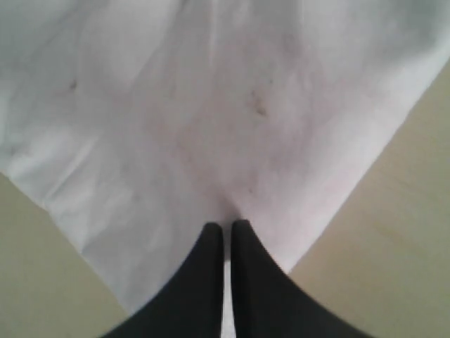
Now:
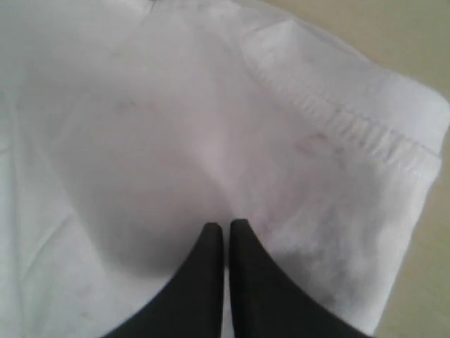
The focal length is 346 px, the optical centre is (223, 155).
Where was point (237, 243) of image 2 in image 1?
on the gripper
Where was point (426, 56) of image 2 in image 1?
out of view
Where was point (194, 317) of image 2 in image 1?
on the gripper
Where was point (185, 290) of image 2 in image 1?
on the gripper
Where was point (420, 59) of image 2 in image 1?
out of view
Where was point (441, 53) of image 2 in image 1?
out of view
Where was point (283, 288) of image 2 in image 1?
on the gripper
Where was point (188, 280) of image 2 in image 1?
on the gripper
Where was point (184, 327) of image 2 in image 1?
on the gripper
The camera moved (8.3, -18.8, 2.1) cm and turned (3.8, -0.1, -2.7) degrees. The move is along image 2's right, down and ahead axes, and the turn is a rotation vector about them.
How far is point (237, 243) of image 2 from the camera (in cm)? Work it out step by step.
In image 1: it moves with the camera, so can't triangulate
Depth ≈ 9.9 cm
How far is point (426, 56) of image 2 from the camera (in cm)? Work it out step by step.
In image 1: out of view, so can't triangulate
Depth ≈ 13.0 cm
